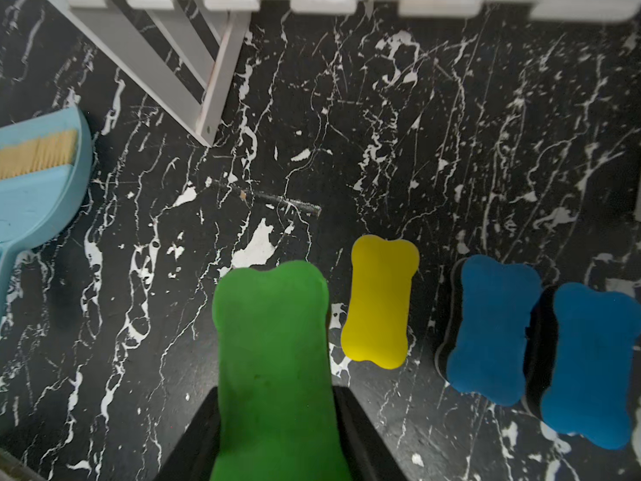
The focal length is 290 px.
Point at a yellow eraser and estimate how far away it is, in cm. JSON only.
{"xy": [385, 261], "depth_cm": 17.8}
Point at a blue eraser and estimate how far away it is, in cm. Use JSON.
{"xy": [498, 290], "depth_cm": 16.0}
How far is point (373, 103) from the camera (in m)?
0.212
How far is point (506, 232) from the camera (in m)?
0.180
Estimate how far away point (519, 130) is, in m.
0.186
